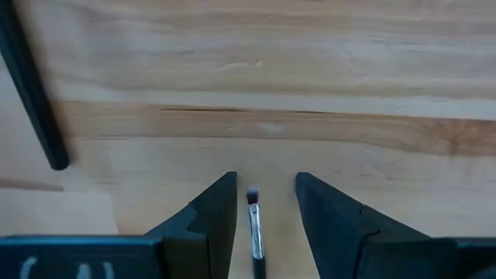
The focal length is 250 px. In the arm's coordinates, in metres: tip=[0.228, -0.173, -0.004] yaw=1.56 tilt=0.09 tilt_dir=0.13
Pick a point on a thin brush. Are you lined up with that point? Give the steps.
Thin brush: at (254, 225)
Going straight down, the gripper lands at: (272, 183)
Error right in the picture: about -0.009 m
Error up in the picture: about -0.021 m
Picture right, in the arm's axes = (cos(yaw), sin(yaw)) = (cos(1.56), sin(1.56)) = (0.011, 1.000)
Picture up, in the arm's axes = (-sin(yaw), cos(yaw)) = (-1.000, 0.011)
Move = error right * picture right + error up * picture up = -0.009 * (0.011, 1.000) + (-0.021) * (-1.000, 0.011) = (0.021, -0.009) m
New position = tip + move = (0.228, -0.173) + (0.021, -0.009) = (0.249, -0.182) m
Distance to move = sqrt(0.021^2 + (-0.009)^2) = 0.023 m
Lined up (within 0.02 m)? 0.023 >= 0.02, so no
